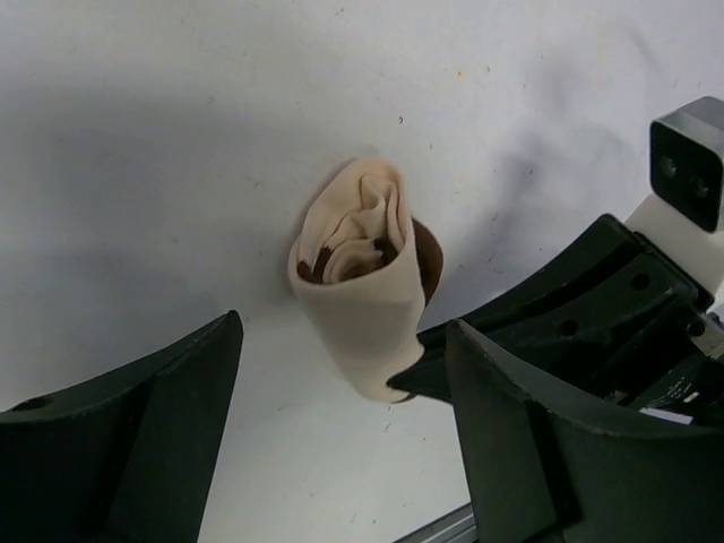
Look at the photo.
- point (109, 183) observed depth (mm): 135
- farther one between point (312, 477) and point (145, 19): point (312, 477)
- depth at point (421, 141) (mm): 213
